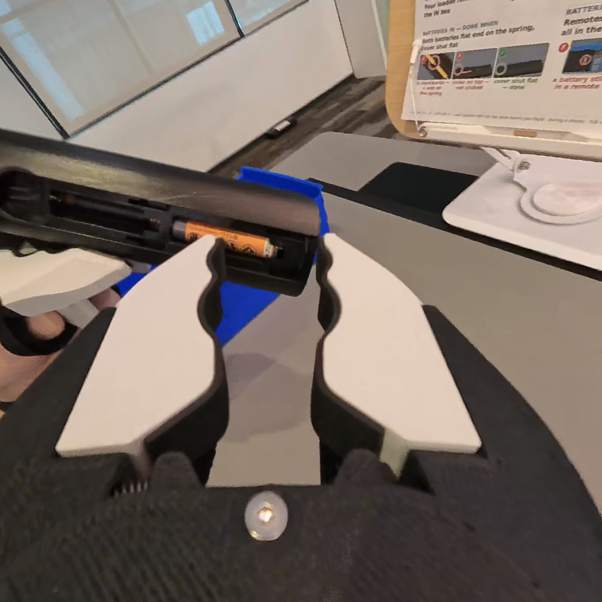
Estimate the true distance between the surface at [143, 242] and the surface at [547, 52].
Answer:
Roughly 353 mm.
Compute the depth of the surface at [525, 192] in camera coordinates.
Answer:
Roughly 478 mm.
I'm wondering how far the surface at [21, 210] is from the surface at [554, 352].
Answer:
Roughly 398 mm.
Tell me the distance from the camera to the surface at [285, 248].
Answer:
Roughly 143 mm.
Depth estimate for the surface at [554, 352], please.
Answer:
Roughly 345 mm.
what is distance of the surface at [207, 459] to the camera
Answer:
Roughly 378 mm.
